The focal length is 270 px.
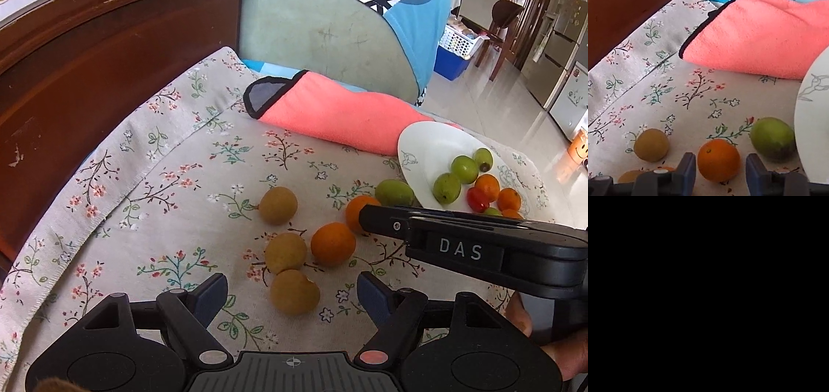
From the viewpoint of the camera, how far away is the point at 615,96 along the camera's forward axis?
335mm

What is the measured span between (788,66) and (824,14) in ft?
0.244

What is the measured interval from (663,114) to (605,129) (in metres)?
0.081

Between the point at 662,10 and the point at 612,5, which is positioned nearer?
the point at 612,5

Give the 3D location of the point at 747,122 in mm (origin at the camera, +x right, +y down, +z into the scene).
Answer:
(32, 20, 220)

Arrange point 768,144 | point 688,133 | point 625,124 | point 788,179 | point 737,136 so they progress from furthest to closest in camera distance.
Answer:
point 625,124 > point 688,133 > point 737,136 > point 768,144 > point 788,179

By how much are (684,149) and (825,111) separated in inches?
4.63

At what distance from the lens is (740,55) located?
0.259 m

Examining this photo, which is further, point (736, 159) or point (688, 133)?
point (688, 133)

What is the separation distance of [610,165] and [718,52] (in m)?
0.157

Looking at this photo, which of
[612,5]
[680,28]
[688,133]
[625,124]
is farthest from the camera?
[680,28]

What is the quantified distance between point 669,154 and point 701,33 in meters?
0.134

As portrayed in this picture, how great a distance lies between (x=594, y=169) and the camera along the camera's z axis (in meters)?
0.251

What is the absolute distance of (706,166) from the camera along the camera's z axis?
18.0cm

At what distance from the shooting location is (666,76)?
32.1 cm

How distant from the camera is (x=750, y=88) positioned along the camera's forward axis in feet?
0.816

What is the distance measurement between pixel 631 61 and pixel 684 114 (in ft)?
0.458

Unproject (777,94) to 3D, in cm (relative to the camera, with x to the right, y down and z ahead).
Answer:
(6.0, -0.3, 22.9)

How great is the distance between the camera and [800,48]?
229 mm

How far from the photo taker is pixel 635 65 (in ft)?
1.143

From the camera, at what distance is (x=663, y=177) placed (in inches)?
3.84

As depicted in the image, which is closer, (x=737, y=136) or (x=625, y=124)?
(x=737, y=136)

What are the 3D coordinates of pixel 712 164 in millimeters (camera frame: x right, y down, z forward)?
(3, 45, 178)
